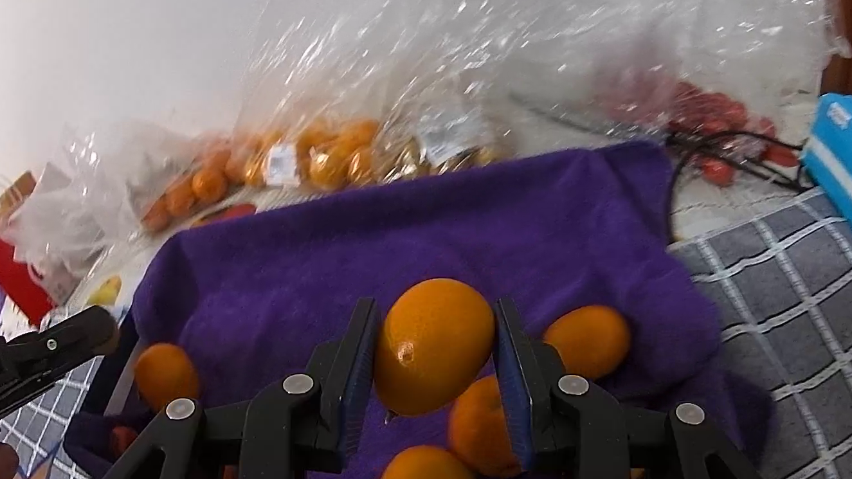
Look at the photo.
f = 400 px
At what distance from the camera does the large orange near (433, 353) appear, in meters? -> around 0.098 metres
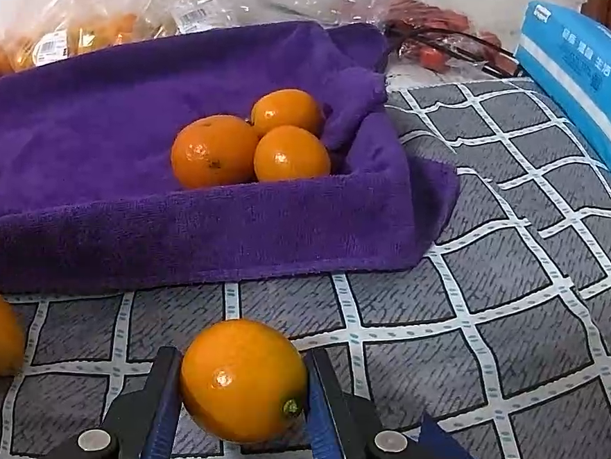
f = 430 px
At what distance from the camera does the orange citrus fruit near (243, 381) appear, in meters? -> around 0.098 metres
